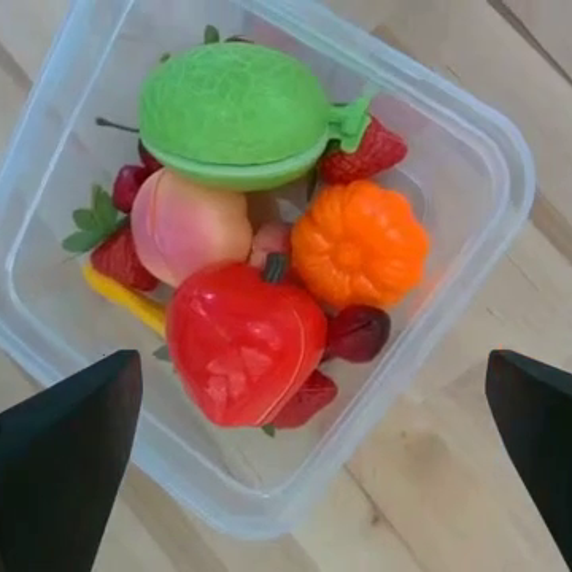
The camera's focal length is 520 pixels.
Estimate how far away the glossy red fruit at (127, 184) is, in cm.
24.3
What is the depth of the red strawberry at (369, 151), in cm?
19.4
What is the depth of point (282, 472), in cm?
25.2
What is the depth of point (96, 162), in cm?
26.5
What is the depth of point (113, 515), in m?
0.287
